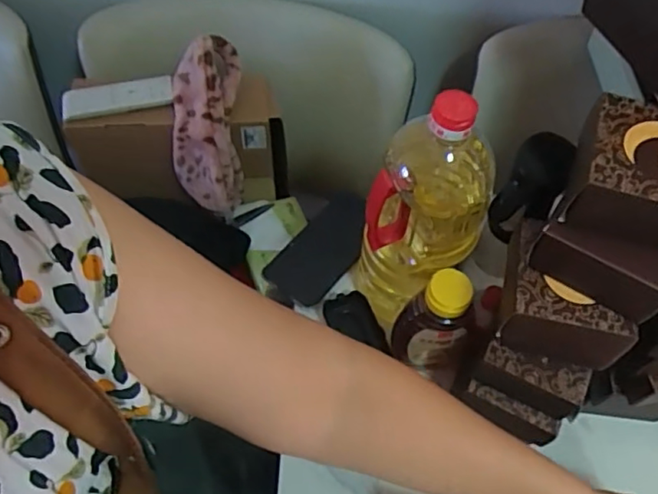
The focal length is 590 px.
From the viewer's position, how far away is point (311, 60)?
821 millimetres

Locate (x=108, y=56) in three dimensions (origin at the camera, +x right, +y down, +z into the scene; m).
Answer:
(-0.311, -0.269, 0.835)

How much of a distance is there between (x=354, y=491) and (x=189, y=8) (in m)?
0.637

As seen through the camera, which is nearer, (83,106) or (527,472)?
(527,472)

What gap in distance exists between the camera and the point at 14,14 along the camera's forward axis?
798 millimetres

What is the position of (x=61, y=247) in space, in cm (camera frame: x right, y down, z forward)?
(-11.6, 0.0, 25.8)

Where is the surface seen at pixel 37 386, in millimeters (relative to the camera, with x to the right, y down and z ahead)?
(-123, 59, 249)

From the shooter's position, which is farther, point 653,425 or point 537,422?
point 653,425

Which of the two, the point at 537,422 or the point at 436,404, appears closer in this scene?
the point at 436,404

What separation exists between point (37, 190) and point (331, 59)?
616 mm

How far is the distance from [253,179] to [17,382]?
60.5 centimetres

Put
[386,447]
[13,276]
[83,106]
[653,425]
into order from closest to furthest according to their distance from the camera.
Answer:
[13,276]
[386,447]
[653,425]
[83,106]

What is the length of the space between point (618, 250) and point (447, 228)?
162 mm

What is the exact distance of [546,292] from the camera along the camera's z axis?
0.434m

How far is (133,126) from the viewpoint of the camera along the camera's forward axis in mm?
739

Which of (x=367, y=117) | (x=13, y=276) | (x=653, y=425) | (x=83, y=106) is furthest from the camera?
(x=367, y=117)

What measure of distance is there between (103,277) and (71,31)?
2.212 feet

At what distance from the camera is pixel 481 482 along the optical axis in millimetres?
437

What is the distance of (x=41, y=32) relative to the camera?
0.813m

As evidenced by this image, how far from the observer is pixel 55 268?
0.825 feet

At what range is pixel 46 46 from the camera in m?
0.820

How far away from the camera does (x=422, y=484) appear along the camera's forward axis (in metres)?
0.437

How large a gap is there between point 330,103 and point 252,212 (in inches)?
7.57
